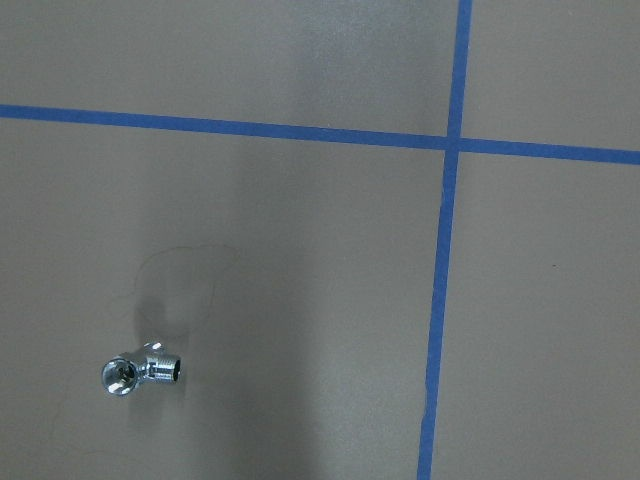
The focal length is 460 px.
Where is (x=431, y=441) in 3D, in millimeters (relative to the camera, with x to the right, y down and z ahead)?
(84, 153, 347)

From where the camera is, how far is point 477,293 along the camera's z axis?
34.7cm

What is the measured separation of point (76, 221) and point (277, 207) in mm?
155

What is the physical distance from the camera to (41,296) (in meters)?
0.355

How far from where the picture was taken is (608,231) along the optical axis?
344mm

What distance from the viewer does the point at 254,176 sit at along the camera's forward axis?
1.150ft

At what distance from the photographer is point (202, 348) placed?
1.155 feet

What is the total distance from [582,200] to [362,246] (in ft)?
0.551

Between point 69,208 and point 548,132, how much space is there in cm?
36.8

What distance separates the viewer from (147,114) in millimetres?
352

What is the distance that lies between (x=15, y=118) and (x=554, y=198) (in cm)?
41.6

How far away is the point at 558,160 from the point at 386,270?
153 mm

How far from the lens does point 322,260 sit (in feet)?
1.147

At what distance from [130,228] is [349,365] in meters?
0.197

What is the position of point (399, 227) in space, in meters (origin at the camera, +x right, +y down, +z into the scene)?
(0.060, -0.008, 0.348)

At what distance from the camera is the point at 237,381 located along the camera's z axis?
1.152 ft

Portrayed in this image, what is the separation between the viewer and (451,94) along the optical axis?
0.346 metres

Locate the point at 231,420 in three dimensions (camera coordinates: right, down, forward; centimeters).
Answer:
(-6.8, 13.9, 35.1)
